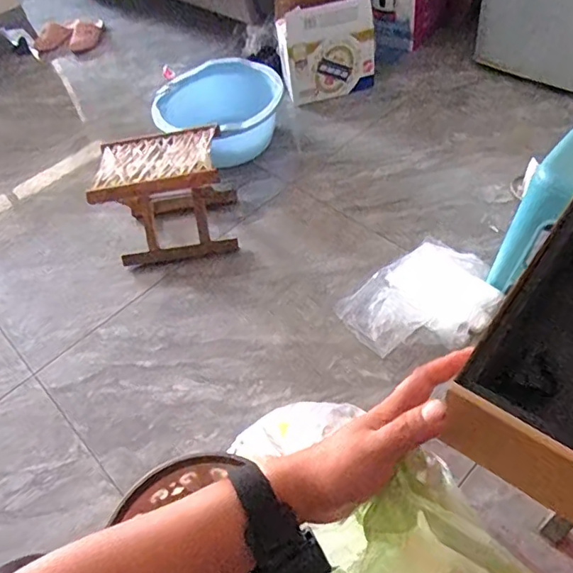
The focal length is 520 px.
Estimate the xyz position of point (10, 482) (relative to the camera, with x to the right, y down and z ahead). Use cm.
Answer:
(-51.5, 36.6, 96.8)

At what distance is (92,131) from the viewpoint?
1687mm

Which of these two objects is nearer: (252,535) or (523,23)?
(252,535)

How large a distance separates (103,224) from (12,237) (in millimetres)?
264

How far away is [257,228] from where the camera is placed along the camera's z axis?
1.327 meters

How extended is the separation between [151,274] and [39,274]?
28.0 cm

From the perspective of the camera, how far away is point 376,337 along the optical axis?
105.3 cm

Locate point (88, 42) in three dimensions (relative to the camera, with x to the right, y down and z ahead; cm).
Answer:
(-80.8, -99.6, 211.6)

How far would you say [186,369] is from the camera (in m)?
1.082

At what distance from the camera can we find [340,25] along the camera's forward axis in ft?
4.912

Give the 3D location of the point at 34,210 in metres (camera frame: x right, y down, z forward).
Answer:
(-0.723, -0.218, 1.487)

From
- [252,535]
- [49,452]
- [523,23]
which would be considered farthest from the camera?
[523,23]

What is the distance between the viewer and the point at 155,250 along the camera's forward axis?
128.5cm

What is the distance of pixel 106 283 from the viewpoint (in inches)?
49.52

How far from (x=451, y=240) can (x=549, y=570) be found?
0.677 m

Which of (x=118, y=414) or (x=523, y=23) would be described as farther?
(x=523, y=23)

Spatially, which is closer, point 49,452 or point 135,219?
point 49,452

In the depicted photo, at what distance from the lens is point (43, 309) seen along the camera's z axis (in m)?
1.211

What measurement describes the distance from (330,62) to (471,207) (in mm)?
653

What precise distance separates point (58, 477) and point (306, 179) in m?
0.922

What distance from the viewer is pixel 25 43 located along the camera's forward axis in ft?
7.407

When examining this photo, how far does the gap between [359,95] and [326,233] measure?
0.596 meters

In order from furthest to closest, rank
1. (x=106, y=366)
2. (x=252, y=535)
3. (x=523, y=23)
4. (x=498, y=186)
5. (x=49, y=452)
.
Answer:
1. (x=523, y=23)
2. (x=498, y=186)
3. (x=106, y=366)
4. (x=49, y=452)
5. (x=252, y=535)
